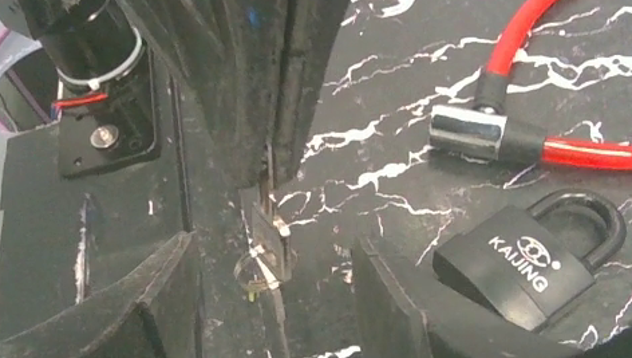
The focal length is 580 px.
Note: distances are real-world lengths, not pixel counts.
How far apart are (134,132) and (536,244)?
0.257 meters

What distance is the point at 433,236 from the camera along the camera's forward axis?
310 mm

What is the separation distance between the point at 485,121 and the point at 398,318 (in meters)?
0.241

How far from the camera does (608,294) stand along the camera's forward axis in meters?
0.279

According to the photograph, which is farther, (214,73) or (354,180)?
(354,180)

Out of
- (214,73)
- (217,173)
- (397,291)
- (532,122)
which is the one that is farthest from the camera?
(217,173)

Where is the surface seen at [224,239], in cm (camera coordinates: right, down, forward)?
(-5.3, 3.5, 33.4)

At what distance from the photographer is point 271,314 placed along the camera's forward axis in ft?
0.987

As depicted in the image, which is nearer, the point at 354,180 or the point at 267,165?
the point at 267,165

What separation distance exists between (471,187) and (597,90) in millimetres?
99

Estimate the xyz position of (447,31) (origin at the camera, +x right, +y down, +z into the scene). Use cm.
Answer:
(8.8, -9.9, 39.2)

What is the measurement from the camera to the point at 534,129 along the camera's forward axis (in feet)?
1.024

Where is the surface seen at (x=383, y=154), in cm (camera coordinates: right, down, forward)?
(3.9, -1.4, 34.5)

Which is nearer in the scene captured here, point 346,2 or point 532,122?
point 346,2

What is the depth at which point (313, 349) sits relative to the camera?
0.287m

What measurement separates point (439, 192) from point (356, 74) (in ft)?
0.346

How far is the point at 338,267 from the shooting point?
309 mm

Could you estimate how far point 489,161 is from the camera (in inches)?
13.00

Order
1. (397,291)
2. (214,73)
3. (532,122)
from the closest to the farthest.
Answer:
(397,291)
(214,73)
(532,122)

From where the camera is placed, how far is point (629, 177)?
12.23 inches

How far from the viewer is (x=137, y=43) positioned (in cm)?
40.9

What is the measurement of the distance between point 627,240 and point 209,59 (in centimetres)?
24.7

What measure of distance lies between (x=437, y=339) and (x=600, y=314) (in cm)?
23.1
